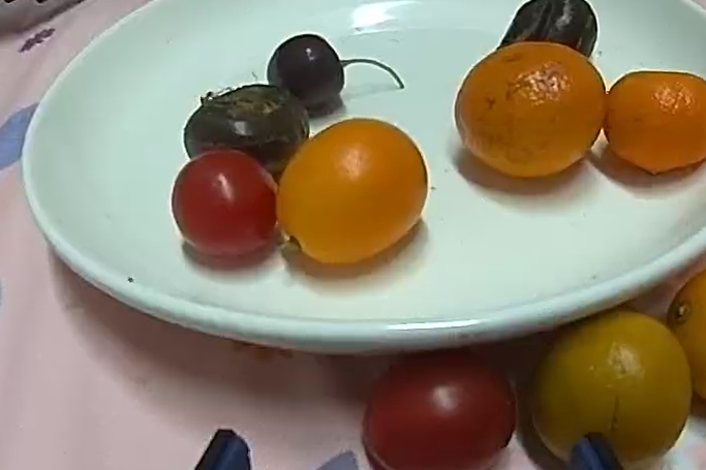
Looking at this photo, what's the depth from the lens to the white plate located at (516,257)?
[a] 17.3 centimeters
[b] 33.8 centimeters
a
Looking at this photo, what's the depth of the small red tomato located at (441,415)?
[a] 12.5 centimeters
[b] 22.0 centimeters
a
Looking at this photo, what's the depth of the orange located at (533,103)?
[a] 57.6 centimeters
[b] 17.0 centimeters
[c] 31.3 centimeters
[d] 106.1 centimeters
b
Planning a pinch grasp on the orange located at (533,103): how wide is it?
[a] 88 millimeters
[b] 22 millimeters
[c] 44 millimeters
c
